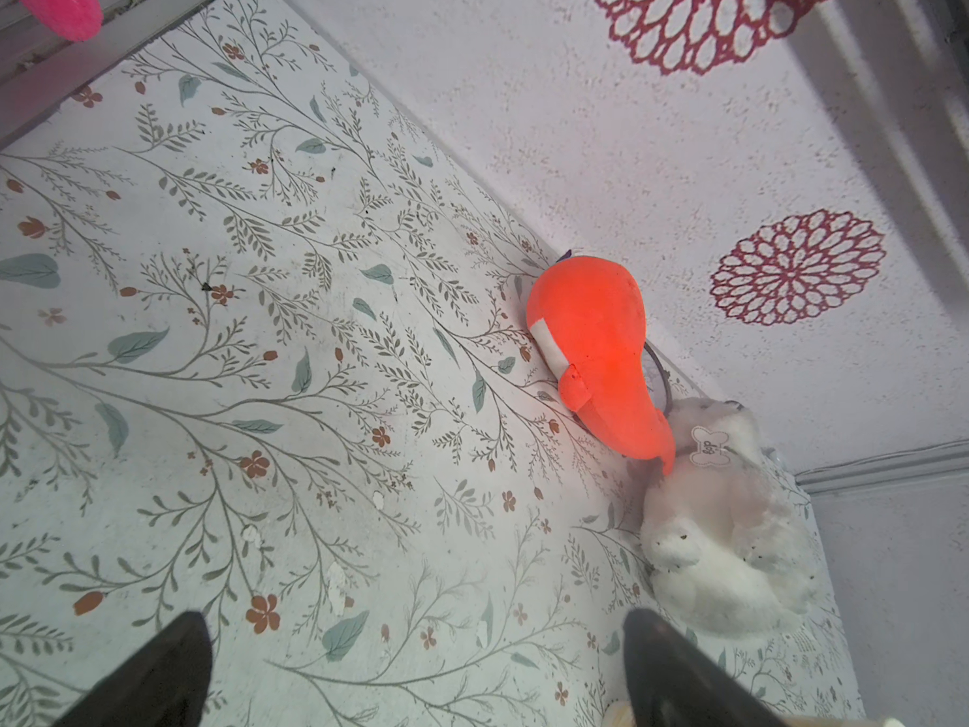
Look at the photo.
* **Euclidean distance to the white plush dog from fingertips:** 39.5 cm
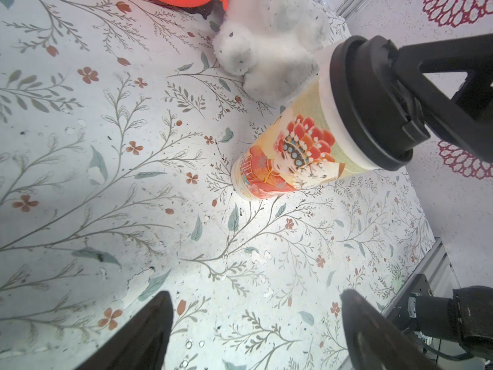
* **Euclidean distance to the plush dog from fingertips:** 26.5 cm
